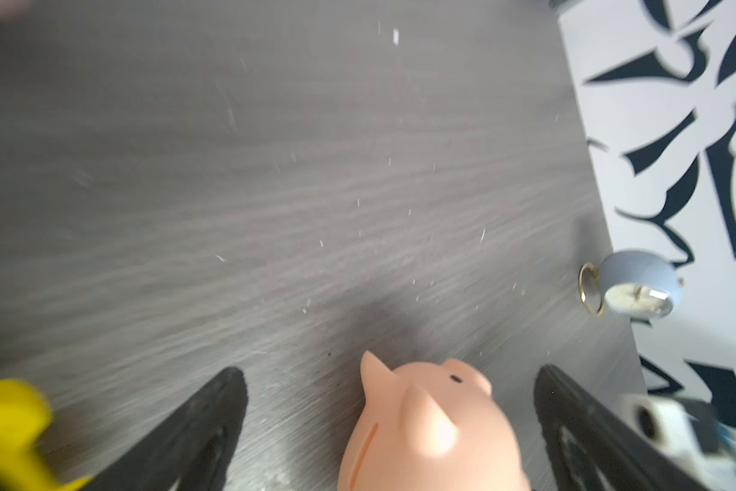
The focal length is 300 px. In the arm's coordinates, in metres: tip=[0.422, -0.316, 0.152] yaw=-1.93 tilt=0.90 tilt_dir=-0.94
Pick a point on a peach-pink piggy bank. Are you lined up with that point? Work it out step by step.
Peach-pink piggy bank: pixel (430, 430)
Where the gripper would land, going straight down: (271, 338)
Offset right in the image ≈ 0.059 m
Offset up in the image ≈ -0.039 m
Image right, in the arm's axes = (cos(yaw), sin(yaw)) = (cos(-1.93), sin(-1.93)) = (-0.352, -0.936)
Image up, in the arm's axes = (-sin(yaw), cos(yaw)) = (0.936, -0.352)
Move = offset right × image right + offset up × image up = 0.059 × (-0.352, -0.936) + (-0.039) × (0.936, -0.352) = (-0.057, -0.041) m
New position = tip + move = (0.422, -0.316) + (-0.057, -0.041) = (0.365, -0.357) m
Distance to move = √((-0.057)² + (-0.041)²) = 0.070 m
Lined up (within 0.02 m)? 0.070 ≥ 0.02, so no
